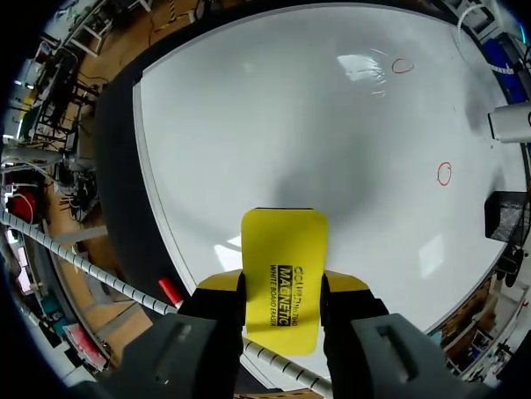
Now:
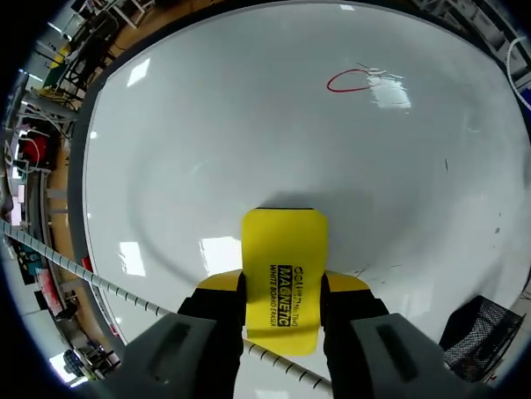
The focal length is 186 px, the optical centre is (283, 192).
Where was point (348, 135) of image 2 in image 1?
[412, 97]
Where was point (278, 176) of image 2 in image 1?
[391, 122]
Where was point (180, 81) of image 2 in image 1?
[284, 60]
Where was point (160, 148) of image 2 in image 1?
[294, 112]
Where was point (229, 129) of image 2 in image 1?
[352, 95]
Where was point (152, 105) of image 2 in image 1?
[259, 79]
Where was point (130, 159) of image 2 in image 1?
[251, 128]
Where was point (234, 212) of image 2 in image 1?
[376, 148]
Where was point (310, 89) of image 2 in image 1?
[385, 72]
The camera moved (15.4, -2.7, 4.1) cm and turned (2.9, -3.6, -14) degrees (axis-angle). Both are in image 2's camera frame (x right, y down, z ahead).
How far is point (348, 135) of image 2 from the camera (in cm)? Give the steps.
Same point in image 1: (412, 97)
Lens distortion: too large to triangulate
Depth ≈ 12.8 cm
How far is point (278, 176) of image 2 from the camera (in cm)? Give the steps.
Same point in image 1: (391, 122)
Lens distortion: too large to triangulate
Depth ≈ 13.0 cm
